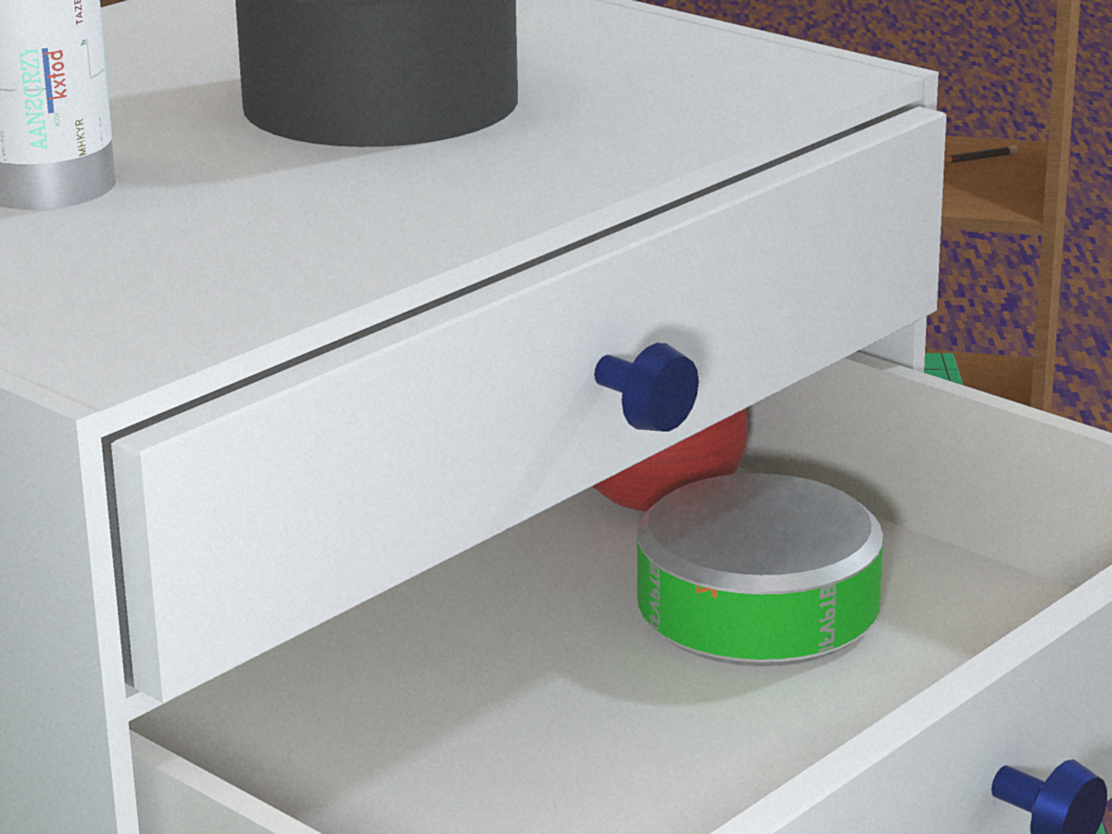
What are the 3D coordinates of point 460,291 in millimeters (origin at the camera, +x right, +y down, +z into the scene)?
(-35, -46, 976)

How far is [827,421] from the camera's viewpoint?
99.5 cm

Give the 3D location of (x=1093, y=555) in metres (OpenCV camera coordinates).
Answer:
(0.189, 0.049, 0.930)

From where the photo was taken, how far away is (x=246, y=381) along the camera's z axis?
2.968ft

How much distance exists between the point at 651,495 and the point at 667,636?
0.085 m

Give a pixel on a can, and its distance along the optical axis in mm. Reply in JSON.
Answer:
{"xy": [759, 569], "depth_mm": 884}

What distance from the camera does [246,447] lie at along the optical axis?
71.1 centimetres

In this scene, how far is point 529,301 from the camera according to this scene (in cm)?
78.3

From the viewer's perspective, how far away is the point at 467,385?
772mm

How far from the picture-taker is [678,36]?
3.212ft

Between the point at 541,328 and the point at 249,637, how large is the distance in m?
0.132

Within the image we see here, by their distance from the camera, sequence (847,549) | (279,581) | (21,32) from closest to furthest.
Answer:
(279,581)
(21,32)
(847,549)

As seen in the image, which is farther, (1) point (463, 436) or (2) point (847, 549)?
(2) point (847, 549)

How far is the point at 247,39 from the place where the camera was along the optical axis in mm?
881

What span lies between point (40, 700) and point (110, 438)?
0.146m

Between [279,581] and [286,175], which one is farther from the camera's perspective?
[286,175]

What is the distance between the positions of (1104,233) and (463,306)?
3.156 m

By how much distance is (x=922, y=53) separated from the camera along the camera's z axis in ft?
15.134
